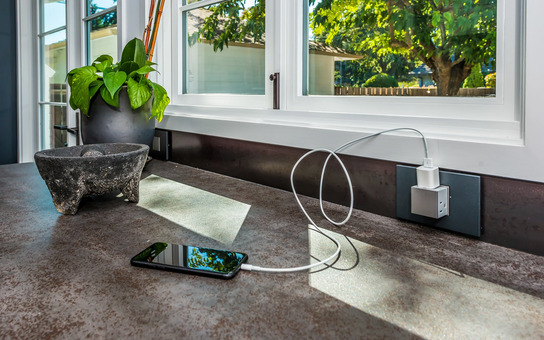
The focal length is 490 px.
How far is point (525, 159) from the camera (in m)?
0.62
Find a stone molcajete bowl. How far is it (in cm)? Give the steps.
Pixel: (91, 171)
Endpoints: (43, 178), (144, 163)
Apparent size = √((144 − 43)² + (178 − 163)²) = 102 px
Actual size ≈ 16.0 cm
Distance = focal length × actual size / apparent size = 490 × 16.0 / 102 = 76.9 cm
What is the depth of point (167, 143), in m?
1.33
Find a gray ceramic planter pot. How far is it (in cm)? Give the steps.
Pixel: (117, 122)
Endpoints: (81, 122), (154, 122)
Apparent size = 154 − 81 = 73 px
Actual size ≈ 16.5 cm
Distance = focal length × actual size / apparent size = 490 × 16.5 / 73 = 110.8 cm
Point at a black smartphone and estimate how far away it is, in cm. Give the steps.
Pixel: (190, 260)
Endpoints: (132, 257), (245, 261)
Apparent size = √((245 − 132)² + (261 − 257)²) = 113 px
Actual size ≈ 13.5 cm
Distance = focal length × actual size / apparent size = 490 × 13.5 / 113 = 58.5 cm
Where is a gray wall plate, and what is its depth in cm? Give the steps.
Pixel: (457, 200)
Endpoints: (396, 187), (480, 211)
Apparent size = √((480 − 396)² + (211 − 187)²) = 87 px
Actual size ≈ 12.2 cm
Distance = focal length × actual size / apparent size = 490 × 12.2 / 87 = 68.7 cm
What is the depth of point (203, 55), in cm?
132.6
